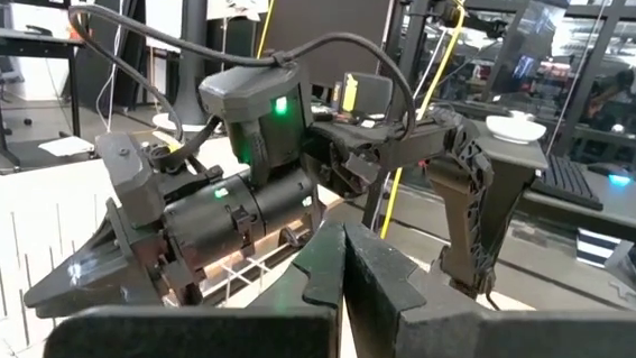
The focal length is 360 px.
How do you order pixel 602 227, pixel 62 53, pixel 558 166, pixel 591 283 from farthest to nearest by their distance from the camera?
pixel 62 53 → pixel 591 283 → pixel 558 166 → pixel 602 227

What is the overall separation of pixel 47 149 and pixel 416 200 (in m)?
3.149

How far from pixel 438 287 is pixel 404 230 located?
2.645 m

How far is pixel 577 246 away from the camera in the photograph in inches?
104.46

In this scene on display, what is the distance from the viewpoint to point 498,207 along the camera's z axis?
3.163 ft

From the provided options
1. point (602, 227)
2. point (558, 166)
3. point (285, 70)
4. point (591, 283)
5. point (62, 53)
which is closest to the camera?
point (285, 70)

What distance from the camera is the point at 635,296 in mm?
1412

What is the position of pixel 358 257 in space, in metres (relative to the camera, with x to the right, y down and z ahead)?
(0.009, 0.018, 0.085)

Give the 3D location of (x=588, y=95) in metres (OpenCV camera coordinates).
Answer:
(1.969, -0.606, 2.689)

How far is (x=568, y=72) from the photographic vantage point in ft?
8.896

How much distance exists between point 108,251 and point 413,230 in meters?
2.557

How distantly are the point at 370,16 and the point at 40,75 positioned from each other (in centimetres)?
331.3

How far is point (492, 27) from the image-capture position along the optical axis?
3.567ft

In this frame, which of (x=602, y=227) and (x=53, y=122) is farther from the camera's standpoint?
(x=53, y=122)

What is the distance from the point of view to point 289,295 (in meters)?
0.062

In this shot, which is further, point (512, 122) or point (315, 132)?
point (512, 122)

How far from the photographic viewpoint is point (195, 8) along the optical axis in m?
1.827

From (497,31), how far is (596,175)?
0.570m

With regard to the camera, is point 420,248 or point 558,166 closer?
point 558,166

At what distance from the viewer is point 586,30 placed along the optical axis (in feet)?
8.518

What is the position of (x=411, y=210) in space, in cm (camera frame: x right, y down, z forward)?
(75.4, 25.5, 298.8)

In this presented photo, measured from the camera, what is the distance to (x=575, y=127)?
9.121 feet

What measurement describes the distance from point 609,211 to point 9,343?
120.0 cm
